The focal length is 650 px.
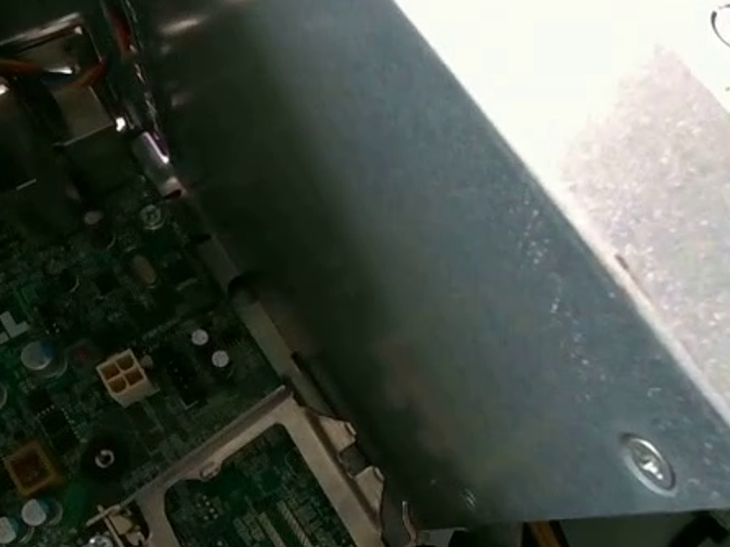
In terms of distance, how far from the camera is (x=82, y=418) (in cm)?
17.5

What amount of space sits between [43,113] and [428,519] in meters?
0.144

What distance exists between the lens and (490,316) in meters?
0.071

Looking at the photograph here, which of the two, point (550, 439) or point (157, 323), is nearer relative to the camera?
point (550, 439)

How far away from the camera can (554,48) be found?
0.056 m

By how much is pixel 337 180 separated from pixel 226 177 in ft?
0.239

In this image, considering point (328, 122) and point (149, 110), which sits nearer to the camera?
point (328, 122)

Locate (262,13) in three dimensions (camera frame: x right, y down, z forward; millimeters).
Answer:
(-13, -32, 84)

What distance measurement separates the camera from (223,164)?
6.05 inches

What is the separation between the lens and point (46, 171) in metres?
0.171

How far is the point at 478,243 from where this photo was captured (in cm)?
6.5

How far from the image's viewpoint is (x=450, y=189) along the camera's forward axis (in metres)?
0.064

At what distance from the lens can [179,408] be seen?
0.180 metres

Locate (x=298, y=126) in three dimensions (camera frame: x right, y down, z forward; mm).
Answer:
(-9, -21, 95)

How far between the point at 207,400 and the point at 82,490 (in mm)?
38

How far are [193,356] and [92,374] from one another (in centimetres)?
2.7

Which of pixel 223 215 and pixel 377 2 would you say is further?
pixel 223 215

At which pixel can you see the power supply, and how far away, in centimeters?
[567,293], 5.5 centimeters
